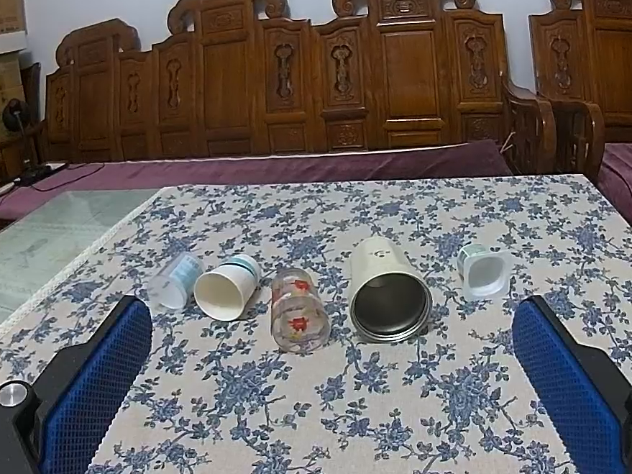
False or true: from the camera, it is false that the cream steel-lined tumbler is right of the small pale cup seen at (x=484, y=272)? True
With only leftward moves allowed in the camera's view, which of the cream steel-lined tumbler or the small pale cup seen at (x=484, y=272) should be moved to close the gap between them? The small pale cup
